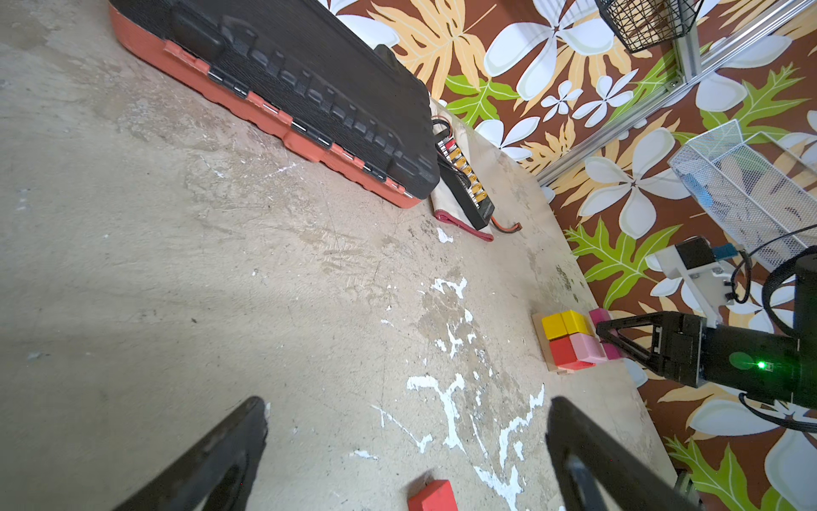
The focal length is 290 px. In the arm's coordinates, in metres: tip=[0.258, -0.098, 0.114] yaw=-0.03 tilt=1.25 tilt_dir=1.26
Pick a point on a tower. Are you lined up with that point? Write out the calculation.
Tower: at (571, 341)
Spot straight below the gripper: (281, 454)
Offset right in the image ≈ 0.328 m
Offset up in the image ≈ 0.128 m
Image right, in the arm's axes = (cos(yaw), sin(yaw)) = (cos(-0.03), sin(-0.03)) = (1.000, -0.030)
Image up, in the arm's axes = (-sin(yaw), cos(yaw)) = (0.030, 1.000)
Move = offset right × image right + offset up × image up = 0.328 × (1.000, -0.030) + 0.128 × (0.030, 1.000) = (0.332, 0.118) m
Target = tip + move = (0.258, -0.098) + (0.332, 0.118) = (0.590, 0.020) m
Length of the move = √(0.332² + 0.118²) = 0.352 m
Lined up (within 0.02 m)? 0.352 ≥ 0.02, so no
